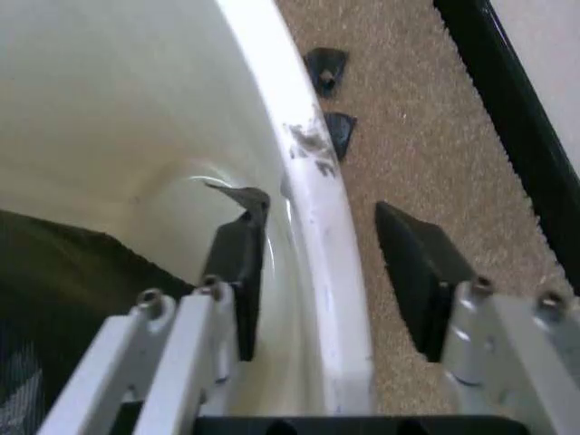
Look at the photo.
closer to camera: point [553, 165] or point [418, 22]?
Point [553, 165].
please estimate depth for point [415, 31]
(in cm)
32.8 centimeters.
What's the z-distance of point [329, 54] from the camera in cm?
33.3 centimeters.
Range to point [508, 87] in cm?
29.0 centimeters.
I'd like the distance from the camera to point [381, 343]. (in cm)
31.2 centimeters.
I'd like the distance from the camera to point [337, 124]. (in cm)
32.8 centimeters.
